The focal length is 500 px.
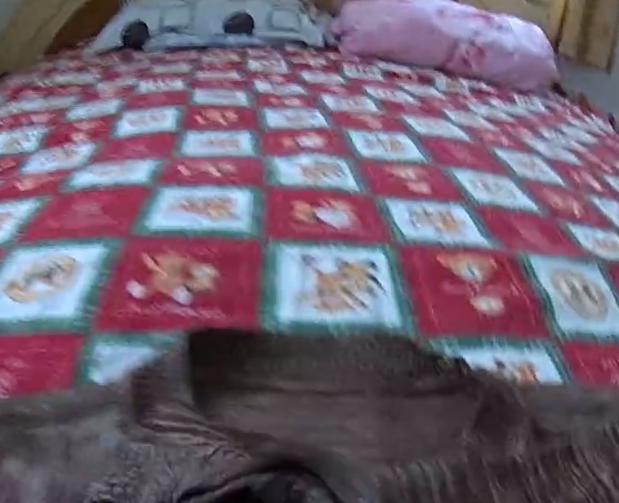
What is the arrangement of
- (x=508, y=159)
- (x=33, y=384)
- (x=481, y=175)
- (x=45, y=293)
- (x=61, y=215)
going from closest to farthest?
(x=33, y=384)
(x=45, y=293)
(x=61, y=215)
(x=481, y=175)
(x=508, y=159)

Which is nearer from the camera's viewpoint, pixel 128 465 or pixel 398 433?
pixel 128 465

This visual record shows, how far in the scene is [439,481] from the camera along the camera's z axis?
0.179 meters

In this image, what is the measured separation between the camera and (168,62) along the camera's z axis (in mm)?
1004

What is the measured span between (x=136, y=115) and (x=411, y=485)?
0.607 metres

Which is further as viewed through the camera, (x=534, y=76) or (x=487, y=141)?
(x=534, y=76)

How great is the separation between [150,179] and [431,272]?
10.26 inches

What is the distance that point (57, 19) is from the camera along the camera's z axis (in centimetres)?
137.6

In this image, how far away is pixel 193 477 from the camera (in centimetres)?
17.2

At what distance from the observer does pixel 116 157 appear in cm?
50.4

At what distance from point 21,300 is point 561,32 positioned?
1.745m

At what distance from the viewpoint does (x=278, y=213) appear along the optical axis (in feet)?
1.270

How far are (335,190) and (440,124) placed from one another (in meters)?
0.321

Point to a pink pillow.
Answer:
[444,37]

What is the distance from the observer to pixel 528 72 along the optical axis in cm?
114.3

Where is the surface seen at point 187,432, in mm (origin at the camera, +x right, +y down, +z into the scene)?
(-53, 75, 197)

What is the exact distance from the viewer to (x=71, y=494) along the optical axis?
16.2cm

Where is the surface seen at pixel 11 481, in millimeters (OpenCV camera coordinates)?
(-124, 84, 161)

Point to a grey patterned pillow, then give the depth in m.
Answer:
(215, 16), 1.190 m
